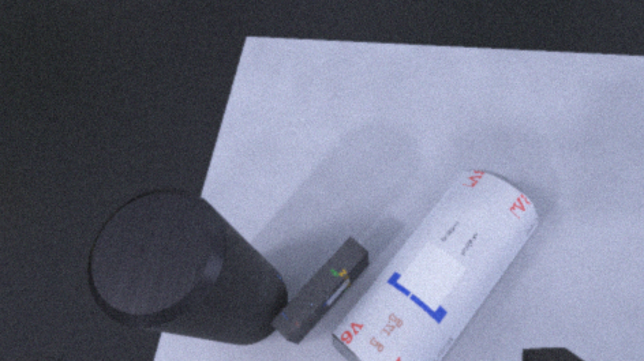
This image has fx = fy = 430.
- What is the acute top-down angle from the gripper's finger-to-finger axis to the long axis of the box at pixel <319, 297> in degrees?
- 46 deg
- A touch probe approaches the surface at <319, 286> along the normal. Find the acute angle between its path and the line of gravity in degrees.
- 0 deg
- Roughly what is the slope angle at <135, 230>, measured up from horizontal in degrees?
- 0 deg
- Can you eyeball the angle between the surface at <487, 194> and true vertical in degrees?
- 77 deg
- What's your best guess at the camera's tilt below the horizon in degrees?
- 66 deg
